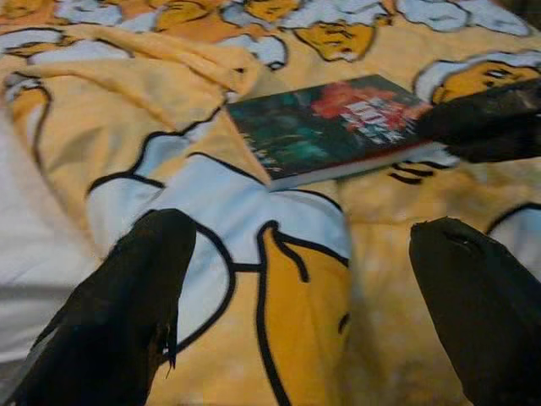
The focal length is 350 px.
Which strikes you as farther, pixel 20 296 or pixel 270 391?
pixel 20 296

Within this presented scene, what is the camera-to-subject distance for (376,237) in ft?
0.901

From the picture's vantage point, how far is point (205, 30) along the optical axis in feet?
1.784

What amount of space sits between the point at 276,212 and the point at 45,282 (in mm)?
207

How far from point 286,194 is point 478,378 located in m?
0.195

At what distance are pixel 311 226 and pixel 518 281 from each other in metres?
0.178

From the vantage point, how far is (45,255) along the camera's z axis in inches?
11.70

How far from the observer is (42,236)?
0.310 m

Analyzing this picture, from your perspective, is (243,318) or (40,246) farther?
(40,246)

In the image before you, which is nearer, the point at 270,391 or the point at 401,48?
the point at 270,391

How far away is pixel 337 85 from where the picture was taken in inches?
15.57

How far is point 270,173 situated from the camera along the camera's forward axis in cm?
27.3

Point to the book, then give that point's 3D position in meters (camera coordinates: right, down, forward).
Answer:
(337, 127), at (0.062, -0.075, 0.333)

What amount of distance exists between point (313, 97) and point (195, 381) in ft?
0.980

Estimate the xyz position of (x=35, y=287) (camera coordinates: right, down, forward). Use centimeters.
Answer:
(-20.0, 6.9, 28.8)

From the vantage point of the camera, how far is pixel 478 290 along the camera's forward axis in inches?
2.79

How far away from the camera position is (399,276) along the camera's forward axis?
0.862 feet

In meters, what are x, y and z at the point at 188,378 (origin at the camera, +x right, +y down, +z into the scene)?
(-0.047, 0.096, 0.189)
